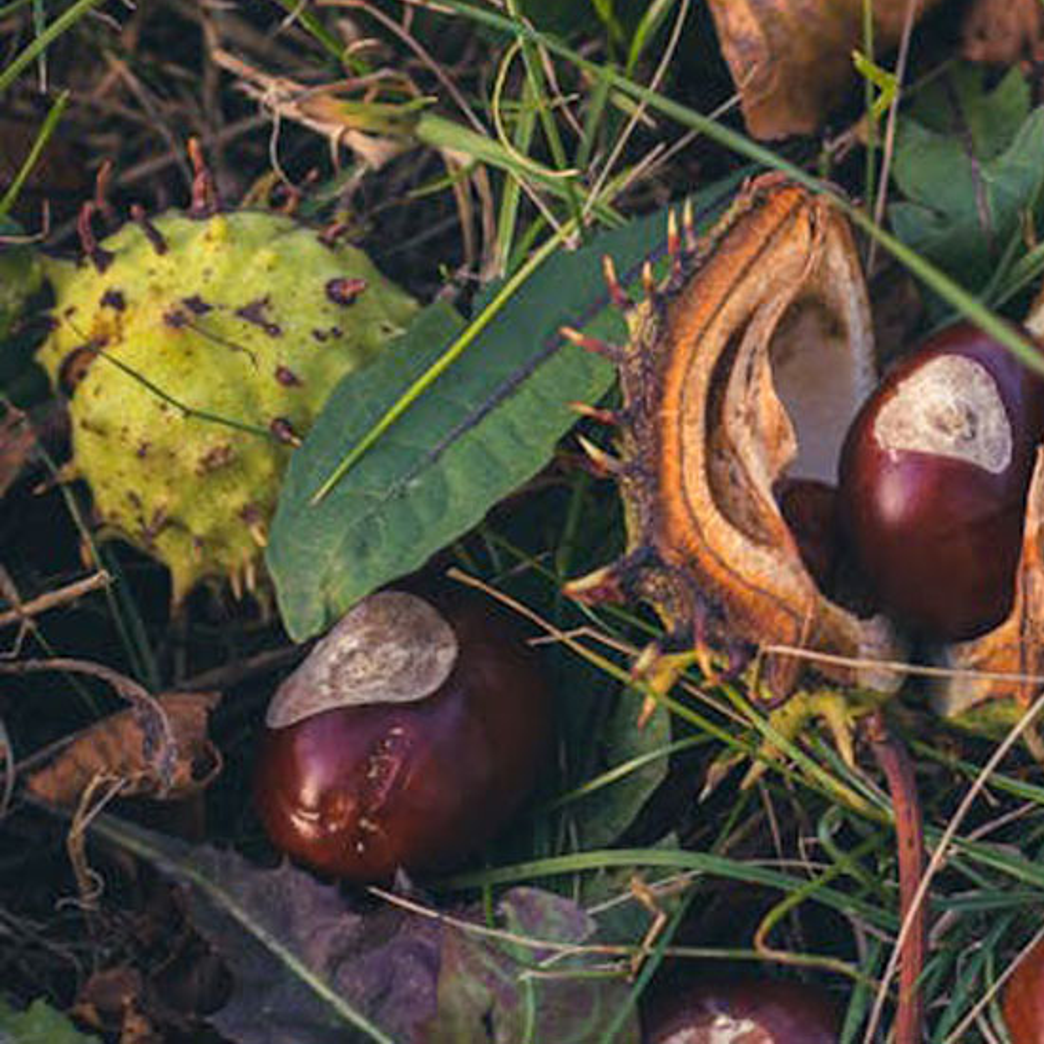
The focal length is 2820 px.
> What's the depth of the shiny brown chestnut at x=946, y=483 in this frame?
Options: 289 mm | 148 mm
289 mm
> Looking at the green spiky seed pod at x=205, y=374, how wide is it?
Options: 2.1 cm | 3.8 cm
3.8 cm
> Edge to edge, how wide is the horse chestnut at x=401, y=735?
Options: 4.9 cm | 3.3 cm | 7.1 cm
3.3 cm
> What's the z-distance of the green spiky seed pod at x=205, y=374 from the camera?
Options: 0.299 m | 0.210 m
0.299 m
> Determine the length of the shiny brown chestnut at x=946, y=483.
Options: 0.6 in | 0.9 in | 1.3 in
1.3 in
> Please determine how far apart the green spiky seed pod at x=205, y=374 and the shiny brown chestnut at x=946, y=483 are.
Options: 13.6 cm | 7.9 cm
7.9 cm
